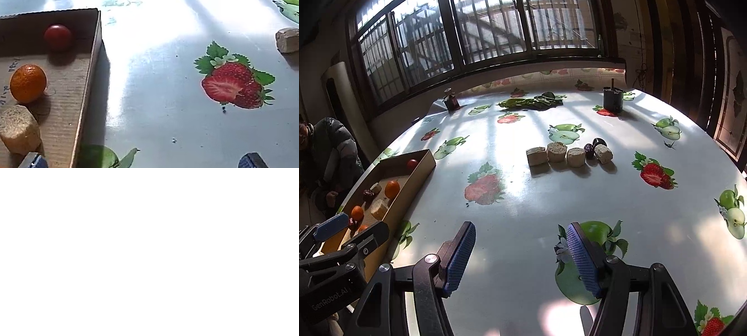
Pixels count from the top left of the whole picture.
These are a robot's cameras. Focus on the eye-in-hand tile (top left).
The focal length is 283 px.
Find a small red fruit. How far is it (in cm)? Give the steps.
Location: (57, 37)
Opposite edges: (57, 24), (60, 53)
Span in pixels = sqrt((60 - 57)**2 + (53 - 24)**2) = 29 px
True span ~ 3.1 cm
Depth = focal length * true span / span in pixels = 283 * 3.1 / 29 = 30.3 cm
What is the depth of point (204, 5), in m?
0.360
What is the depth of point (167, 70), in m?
0.274
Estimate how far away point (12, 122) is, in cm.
19.4
